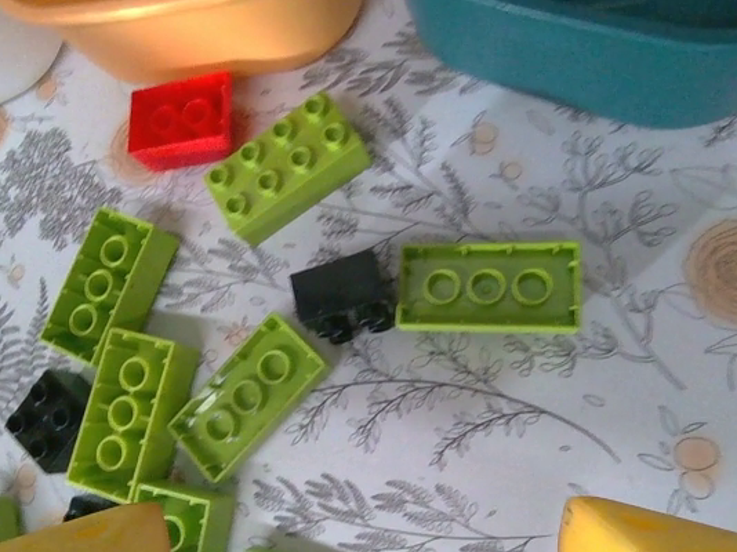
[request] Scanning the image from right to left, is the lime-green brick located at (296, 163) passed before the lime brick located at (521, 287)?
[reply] no
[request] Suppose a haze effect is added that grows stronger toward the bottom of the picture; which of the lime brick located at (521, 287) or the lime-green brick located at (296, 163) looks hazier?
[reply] the lime brick
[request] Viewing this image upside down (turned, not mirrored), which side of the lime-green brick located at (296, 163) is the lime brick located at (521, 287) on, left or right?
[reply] left
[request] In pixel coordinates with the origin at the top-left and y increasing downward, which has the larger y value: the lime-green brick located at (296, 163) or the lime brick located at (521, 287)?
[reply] the lime brick
